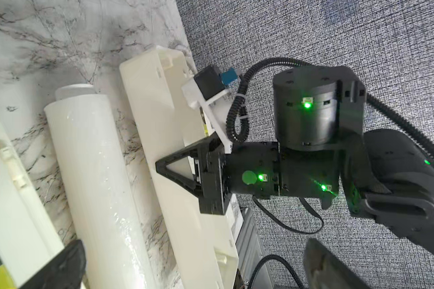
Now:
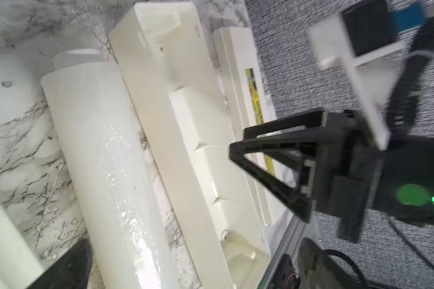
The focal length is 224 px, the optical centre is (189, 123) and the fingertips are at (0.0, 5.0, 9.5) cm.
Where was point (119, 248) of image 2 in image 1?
[103, 248]
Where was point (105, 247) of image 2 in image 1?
[91, 248]
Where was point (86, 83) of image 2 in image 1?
[83, 111]
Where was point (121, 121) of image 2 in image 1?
[110, 141]
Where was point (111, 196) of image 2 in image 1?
[98, 205]
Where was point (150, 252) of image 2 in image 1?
[131, 249]
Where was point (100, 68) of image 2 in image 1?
[94, 99]
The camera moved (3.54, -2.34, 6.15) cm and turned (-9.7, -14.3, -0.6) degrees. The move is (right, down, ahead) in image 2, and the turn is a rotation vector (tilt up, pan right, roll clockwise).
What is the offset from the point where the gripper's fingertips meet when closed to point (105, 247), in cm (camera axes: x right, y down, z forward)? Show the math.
Match in image 1: (91, 248)
Lens distortion: small
Without the rotation = (91, 248) rotated by (9.7, 14.3, 0.6) degrees = (156, 195)
Disparity in y = 195 - 247 = -52 px
Pixels from centre = 195 - 123 = 72 px
Depth = (focal length * move down - pixels from centre * move ahead) / disparity = (224 * (-2.34) - 72 * 6.15) / (-52) = (-524.16 - 442.8) / (-52) = -966.96 / (-52) = 18.6 cm
Right of the camera ~ -7.0 cm
Down from the camera ~ 9.7 cm
Offset = (right, down, depth) - fingertips = (-7.0, 9.7, 18.6) - (0.0, 5.0, 9.5) = (-7.0, 4.7, 9.1) cm
Between the fingers? no
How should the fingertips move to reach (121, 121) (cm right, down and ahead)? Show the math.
Match in image 1: (110, 141)
Lens distortion: small
Without the rotation = (110, 141) rotated by (9.7, 14.3, 0.6) degrees = (169, 102)
Disparity in x = 169 - 121 = 48 px
Pixels from centre = 169 - 189 = -20 px
Depth = (focal length * move right - pixels from centre * move ahead) / disparity = (224 * 3.54 - (-20) * 6.15) / 48 = (792.96 - (-123)) / 48 = 915.96 / 48 = 19.1 cm
Right of the camera = (x - centre x) * depth / focal length = (121 - 189) * 19.1 / 224 = -5.8 cm
Down from the camera = (y - centre y) * depth / focal length = (121 - 123) * 19.1 / 224 = -0.2 cm
Offset = (right, down, depth) - fingertips = (-5.8, -0.2, 19.1) - (0.0, 5.0, 9.5) = (-5.8, -5.2, 9.6) cm
Between the fingers? no
